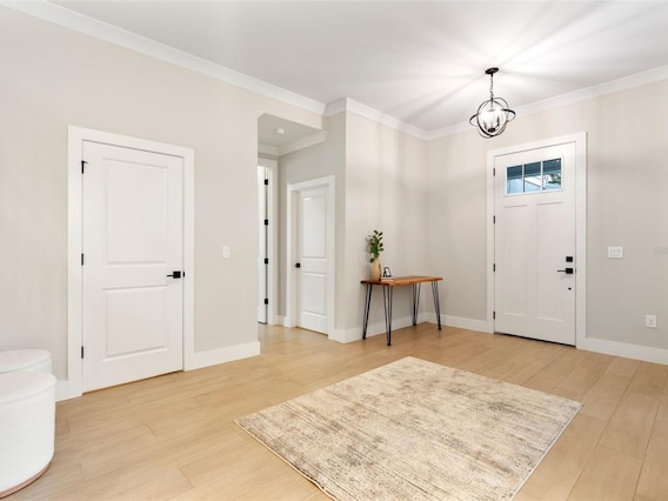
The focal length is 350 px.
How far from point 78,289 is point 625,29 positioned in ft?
16.4

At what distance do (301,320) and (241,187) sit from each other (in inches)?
92.3

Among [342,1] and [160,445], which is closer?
[160,445]

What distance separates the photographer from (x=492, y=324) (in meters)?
5.10

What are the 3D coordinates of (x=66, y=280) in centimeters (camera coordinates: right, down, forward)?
(-212, 24, 270)

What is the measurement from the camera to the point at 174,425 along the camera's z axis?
2.36 m

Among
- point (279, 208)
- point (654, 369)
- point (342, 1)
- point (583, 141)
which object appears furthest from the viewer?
point (279, 208)

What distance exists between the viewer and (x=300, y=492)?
1.74 m

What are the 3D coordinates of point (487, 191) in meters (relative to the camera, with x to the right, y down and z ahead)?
(2.18, -0.85, 5.14)

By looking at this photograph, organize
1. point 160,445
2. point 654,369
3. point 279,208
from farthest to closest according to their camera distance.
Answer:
point 279,208
point 654,369
point 160,445

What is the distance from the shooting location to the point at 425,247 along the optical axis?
230 inches

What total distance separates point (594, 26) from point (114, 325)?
15.5ft

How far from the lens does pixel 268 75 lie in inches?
149

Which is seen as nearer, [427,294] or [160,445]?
[160,445]

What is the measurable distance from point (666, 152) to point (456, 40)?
2.58 metres

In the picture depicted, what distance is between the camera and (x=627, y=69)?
12.6 ft

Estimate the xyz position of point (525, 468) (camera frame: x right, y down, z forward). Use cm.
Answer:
(103, 118, 196)

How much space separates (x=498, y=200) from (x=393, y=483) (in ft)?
13.9

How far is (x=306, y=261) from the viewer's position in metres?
5.20

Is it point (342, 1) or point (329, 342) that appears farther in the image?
point (329, 342)

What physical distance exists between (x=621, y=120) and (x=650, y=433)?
3342 millimetres

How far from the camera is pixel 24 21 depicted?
2539 mm

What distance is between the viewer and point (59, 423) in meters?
2.32
